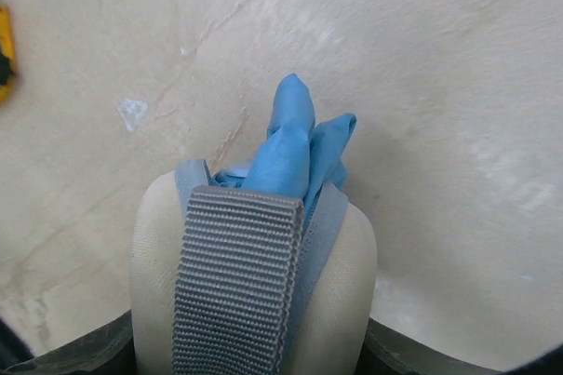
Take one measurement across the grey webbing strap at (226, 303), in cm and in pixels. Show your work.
Real size ≈ 2.3 cm
Edges: (176, 296), (289, 312)
Size in pixels = √((289 - 176)² + (312 - 296)²) = 114 px
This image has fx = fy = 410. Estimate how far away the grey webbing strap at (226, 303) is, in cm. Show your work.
Distance = focal length × real size / size in pixels = 410 × 2.3 / 114 = 8.3 cm
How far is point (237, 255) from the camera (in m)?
0.080
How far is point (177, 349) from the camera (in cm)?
8.1
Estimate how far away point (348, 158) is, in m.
0.173
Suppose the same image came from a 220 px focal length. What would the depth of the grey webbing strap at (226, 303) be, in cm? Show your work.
Distance = focal length × real size / size in pixels = 220 × 2.3 / 114 = 4.4 cm
